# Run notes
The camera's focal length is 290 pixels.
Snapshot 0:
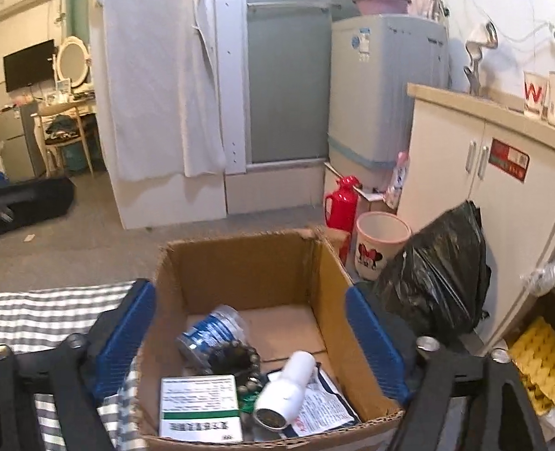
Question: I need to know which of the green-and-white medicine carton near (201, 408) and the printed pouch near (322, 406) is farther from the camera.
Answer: The printed pouch lies farther out.

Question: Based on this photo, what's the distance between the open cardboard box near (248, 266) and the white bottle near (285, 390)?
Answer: It's about 196 mm.

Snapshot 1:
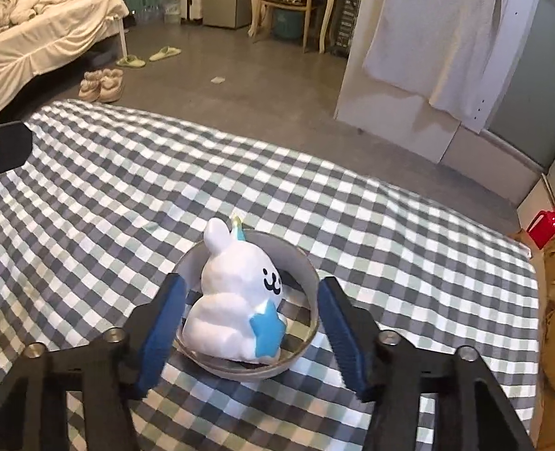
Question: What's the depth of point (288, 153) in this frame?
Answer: The depth is 240 mm.

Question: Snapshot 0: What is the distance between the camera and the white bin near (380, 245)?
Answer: Its depth is about 1057 mm.

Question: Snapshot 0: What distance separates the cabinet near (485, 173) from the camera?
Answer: It's roughly 701 mm from the lens.

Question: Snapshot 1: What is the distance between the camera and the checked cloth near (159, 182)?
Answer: 209 mm.

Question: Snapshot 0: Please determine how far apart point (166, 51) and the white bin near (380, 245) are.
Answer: It comes to 1234 mm.

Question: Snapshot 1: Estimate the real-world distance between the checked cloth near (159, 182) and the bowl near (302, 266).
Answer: I'd say 129 mm.

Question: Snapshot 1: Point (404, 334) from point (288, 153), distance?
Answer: About 169 mm apart.

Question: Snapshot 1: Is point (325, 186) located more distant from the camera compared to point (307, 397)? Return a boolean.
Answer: True

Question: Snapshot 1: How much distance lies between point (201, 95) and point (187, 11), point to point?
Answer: It's about 1873 mm.

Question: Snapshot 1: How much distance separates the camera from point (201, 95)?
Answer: It's roughly 1407 mm from the lens.

